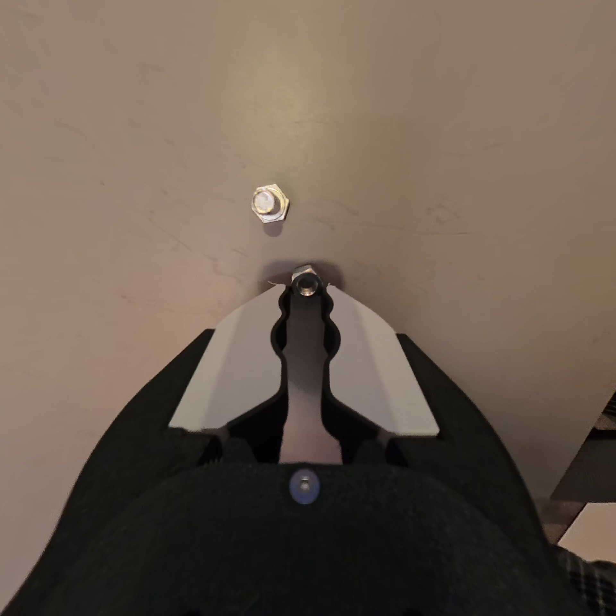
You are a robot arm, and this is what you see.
Operator: how far away is point (49, 439) from point (310, 27)
Give it in inches. Reply in plain English.
Robot: Estimated: 10.8 inches.
Operator: Checking: how far is point (251, 182) from point (509, 133) in inches? Reply in plain English.
Robot: Estimated: 5.1 inches.
Operator: Is distance camera to point (251, 182) smaller than 8 inches?
Robot: yes
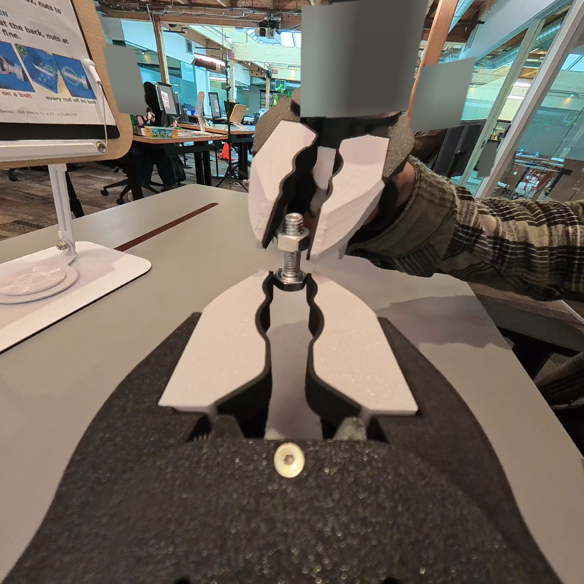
Operator: how far away is point (97, 77) from point (437, 557)
Give it in inches. Reply in plain English.
Robot: Estimated: 17.6 inches.
Operator: Checking: how far is point (162, 364) from point (526, 54) in inches? Reply in plain English.
Robot: Estimated: 224.9 inches.
Operator: Is distance camera to point (484, 393) smaller than 20 inches?
Robot: yes
